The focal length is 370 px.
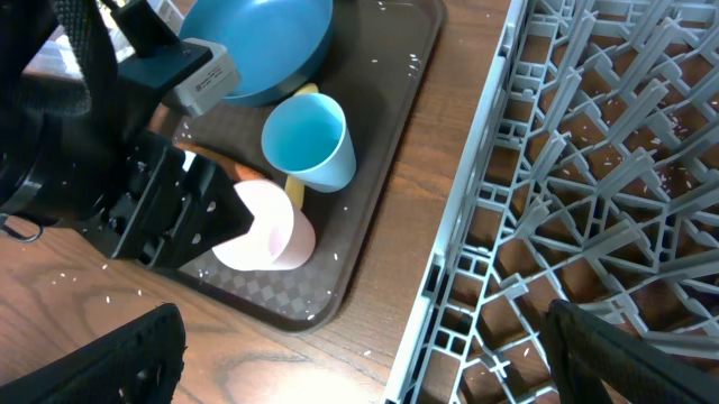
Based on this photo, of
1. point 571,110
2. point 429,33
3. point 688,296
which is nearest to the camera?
point 688,296

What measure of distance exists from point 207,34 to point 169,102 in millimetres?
308

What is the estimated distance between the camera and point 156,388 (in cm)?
8.7

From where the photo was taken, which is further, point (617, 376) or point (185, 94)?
point (185, 94)

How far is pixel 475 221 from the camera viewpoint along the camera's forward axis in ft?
1.09

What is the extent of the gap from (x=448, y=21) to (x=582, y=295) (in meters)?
0.32

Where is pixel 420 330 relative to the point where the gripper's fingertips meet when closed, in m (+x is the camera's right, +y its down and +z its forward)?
(0.041, 0.048, 0.137)

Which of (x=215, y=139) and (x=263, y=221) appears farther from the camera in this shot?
(x=215, y=139)

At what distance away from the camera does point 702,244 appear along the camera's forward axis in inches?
10.99

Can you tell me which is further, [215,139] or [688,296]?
[215,139]

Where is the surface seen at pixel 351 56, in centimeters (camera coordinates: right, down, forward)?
(-0.6, -16.9, 42.9)

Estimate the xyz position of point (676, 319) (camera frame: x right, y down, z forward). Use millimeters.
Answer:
(244, 91, 274)

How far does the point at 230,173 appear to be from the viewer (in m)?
0.40

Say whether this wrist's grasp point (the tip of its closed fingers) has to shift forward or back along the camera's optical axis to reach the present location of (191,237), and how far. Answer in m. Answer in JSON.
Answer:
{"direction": "forward", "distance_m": 0.111}

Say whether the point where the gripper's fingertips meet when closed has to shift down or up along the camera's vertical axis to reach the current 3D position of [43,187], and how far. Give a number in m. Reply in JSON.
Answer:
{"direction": "up", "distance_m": 0.040}

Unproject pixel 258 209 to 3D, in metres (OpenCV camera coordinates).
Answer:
(-0.088, 0.008, 0.330)

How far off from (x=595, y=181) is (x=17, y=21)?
374mm

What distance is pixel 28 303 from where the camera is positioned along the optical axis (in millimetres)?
437

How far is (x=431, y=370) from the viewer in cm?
30.3

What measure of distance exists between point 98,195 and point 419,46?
1.149ft

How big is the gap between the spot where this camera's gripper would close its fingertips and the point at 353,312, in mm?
255

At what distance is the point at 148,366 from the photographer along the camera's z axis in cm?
8.3

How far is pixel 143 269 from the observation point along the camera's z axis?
1.348 ft

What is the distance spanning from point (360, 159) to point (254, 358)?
0.22m

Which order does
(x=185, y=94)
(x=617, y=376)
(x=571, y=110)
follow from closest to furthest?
1. (x=617, y=376)
2. (x=185, y=94)
3. (x=571, y=110)

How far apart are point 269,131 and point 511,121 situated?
0.740 ft

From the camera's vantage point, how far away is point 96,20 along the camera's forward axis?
0.467 feet
